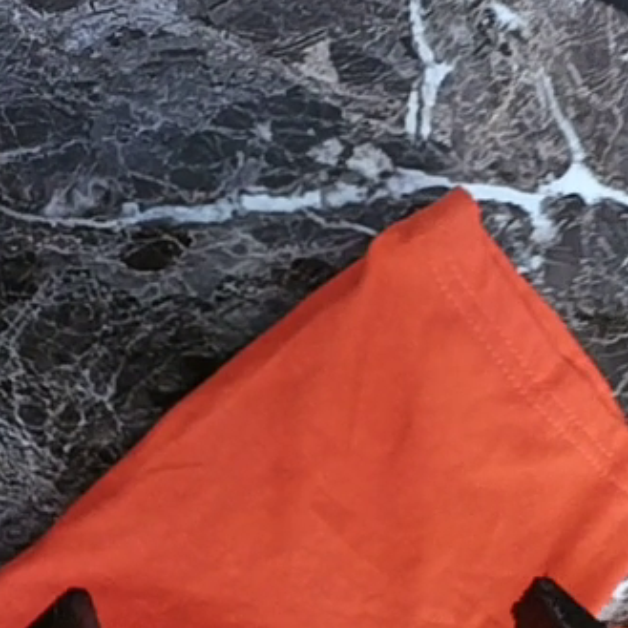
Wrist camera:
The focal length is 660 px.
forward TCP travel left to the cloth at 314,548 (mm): 68
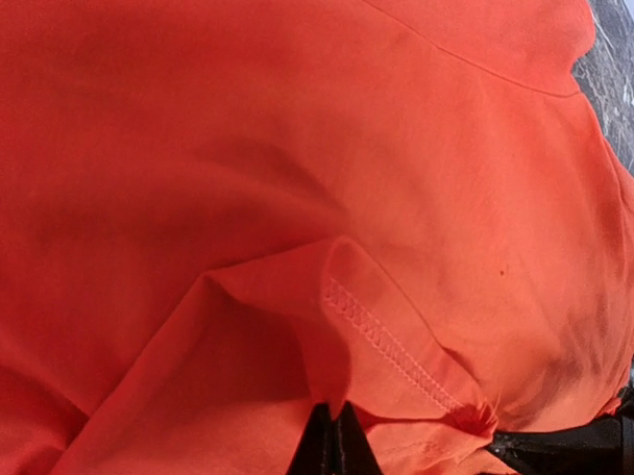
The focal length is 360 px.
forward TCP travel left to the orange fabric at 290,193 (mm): 22
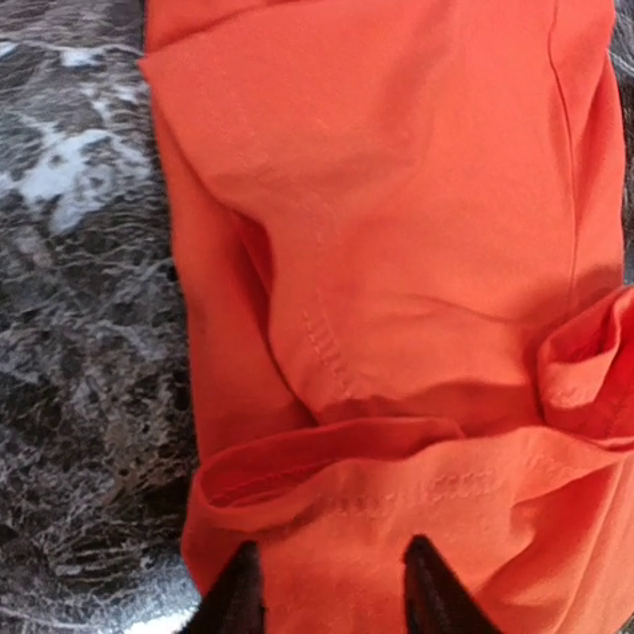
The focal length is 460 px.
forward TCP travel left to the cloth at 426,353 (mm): 49
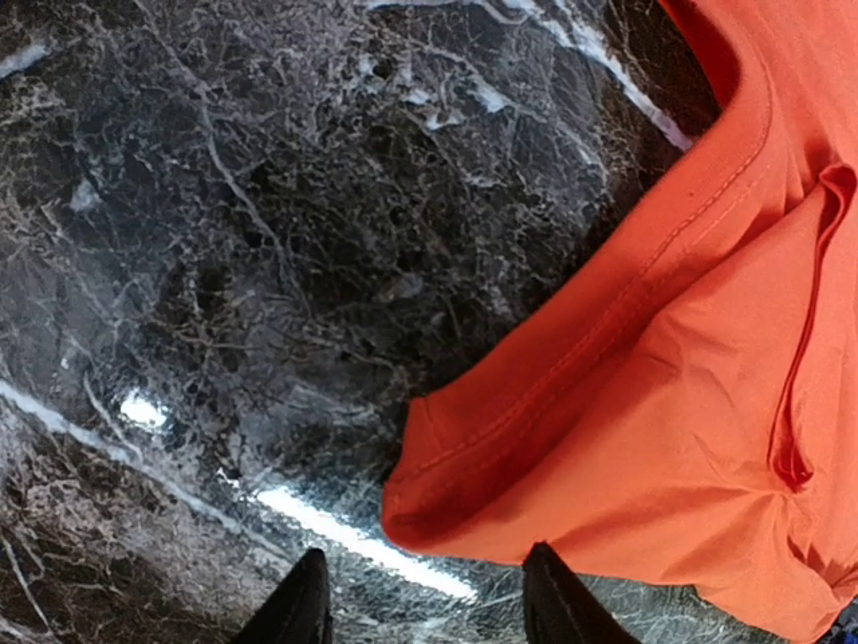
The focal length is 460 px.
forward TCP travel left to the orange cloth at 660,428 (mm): 31
